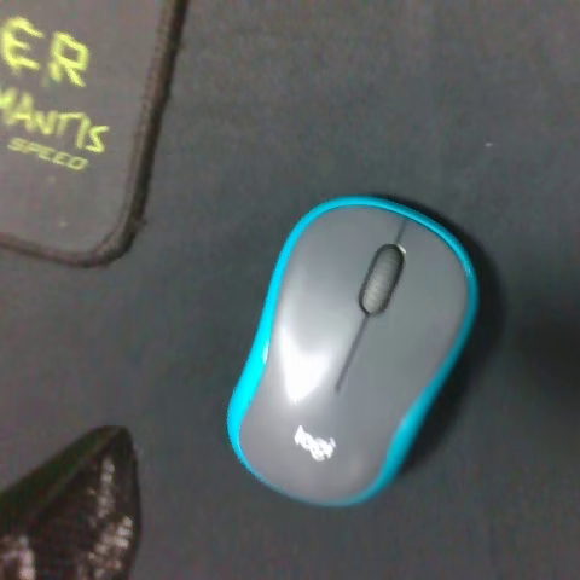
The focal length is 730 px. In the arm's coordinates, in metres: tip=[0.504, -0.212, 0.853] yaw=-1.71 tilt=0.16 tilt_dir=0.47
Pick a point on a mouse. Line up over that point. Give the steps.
Mouse: at (371, 302)
Spot straight below the gripper: (428, 322)
Offset right in the image ≈ -0.015 m
Offset up in the image ≈ 0.007 m
Image right, in the arm's axes = (cos(yaw), sin(yaw)) = (cos(-1.71), sin(-1.71)) = (-0.139, -0.990)
Image up, in the arm's axes = (-sin(yaw), cos(yaw)) = (0.990, -0.139)
Move = offset right * image right + offset up * image up = -0.015 * (-0.139, -0.990) + 0.007 * (0.990, -0.139) = (0.009, 0.014) m
Target = tip + move = (0.504, -0.212) + (0.009, 0.014) = (0.513, -0.198) m
Length of the move = sqrt(0.009^2 + 0.014^2) = 0.017 m
Lined up to begin with (within 0.02 m)? 0.017 < 0.02, so yes
